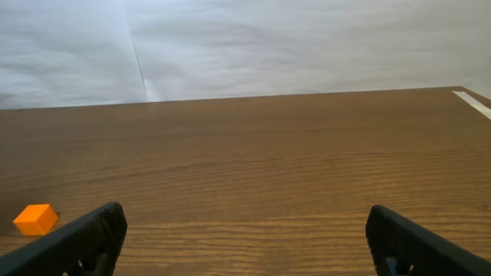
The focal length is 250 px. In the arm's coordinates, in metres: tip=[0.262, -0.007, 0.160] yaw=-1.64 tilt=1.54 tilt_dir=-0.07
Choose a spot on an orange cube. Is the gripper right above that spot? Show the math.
Orange cube: at (34, 221)
Going straight down, the gripper lands: below the image
Gap right in the image: about -0.259 m
Gap up in the image: about 0.132 m
Image right, in the arm's axes = (cos(yaw), sin(yaw)) = (cos(-1.64), sin(-1.64)) = (-0.069, -0.998)
Image up, in the arm's axes = (-sin(yaw), cos(yaw)) = (0.998, -0.069)
Move = gap right * image right + gap up * image up = -0.259 * (-0.069, -0.998) + 0.132 * (0.998, -0.069) = (0.150, 0.249) m
New position = tip + move = (0.262, -0.007) + (0.150, 0.249) = (0.412, 0.242) m
Length of the move = sqrt(0.150^2 + 0.249^2) = 0.291 m
Lined up (within 0.02 m)? 0.291 >= 0.02, so no
